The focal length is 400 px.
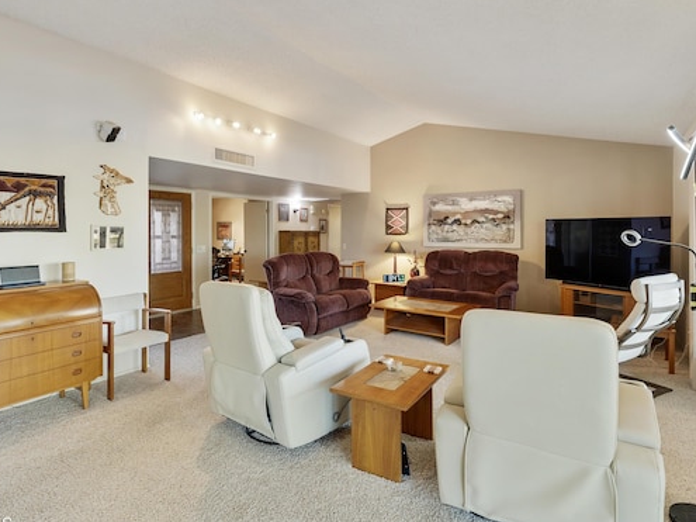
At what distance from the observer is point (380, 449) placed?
2.19 m

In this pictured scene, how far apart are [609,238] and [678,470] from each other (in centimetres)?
307

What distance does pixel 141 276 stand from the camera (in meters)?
4.00

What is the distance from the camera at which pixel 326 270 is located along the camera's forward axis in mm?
6145

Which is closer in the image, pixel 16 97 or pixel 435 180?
pixel 16 97

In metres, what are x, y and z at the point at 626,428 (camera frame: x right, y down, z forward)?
(1.12, 0.67, 1.59)

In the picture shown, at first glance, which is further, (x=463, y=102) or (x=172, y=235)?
(x=172, y=235)

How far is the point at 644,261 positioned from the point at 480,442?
3.81 m

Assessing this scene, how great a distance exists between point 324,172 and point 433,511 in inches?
201

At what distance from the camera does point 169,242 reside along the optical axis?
653 cm

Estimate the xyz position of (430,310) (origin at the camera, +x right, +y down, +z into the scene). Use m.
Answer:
(1.03, 0.60, 4.92)

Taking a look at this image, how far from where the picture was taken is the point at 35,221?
3.23 meters

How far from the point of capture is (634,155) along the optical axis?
16.8 ft

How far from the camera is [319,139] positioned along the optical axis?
6.15 meters

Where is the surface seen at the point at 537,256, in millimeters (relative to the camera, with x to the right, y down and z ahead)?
(2856, -70, 5936)

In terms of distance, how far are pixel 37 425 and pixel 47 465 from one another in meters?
0.65

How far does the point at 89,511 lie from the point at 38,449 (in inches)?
35.1

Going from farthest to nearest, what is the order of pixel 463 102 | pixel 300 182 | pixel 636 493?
1. pixel 300 182
2. pixel 463 102
3. pixel 636 493

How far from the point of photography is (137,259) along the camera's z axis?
3.94m

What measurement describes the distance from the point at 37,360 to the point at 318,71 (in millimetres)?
3629

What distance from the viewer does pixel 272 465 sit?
2.35 metres

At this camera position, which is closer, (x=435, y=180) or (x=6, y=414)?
(x=6, y=414)

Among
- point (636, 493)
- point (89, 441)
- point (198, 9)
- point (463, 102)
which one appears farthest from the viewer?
point (463, 102)
